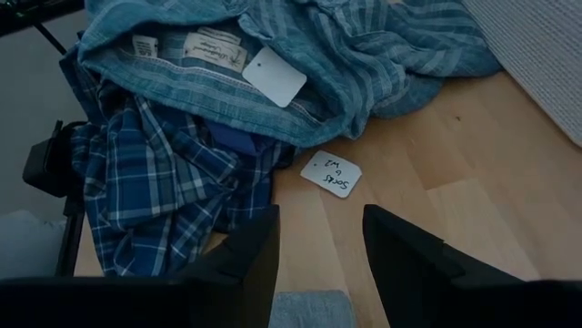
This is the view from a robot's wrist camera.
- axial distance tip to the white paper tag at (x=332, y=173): 212 millimeters
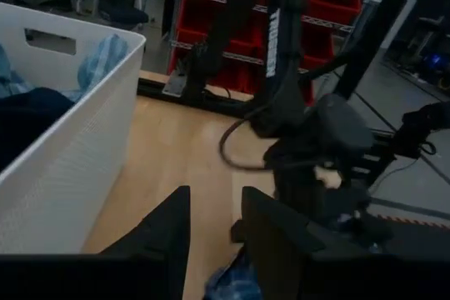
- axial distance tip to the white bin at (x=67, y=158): 91 millimeters
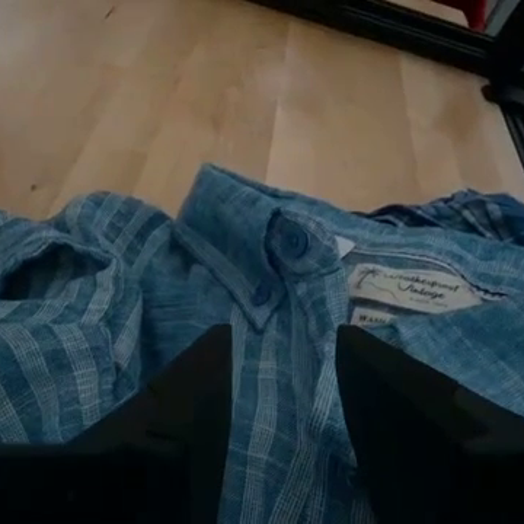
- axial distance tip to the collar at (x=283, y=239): 68 millimeters
